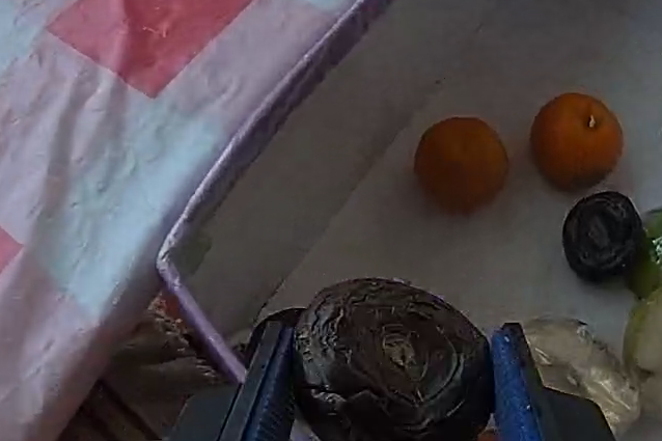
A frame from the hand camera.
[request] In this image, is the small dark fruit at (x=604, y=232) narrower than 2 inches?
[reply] yes
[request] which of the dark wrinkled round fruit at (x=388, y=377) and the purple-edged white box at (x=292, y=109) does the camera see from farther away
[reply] purple-edged white box
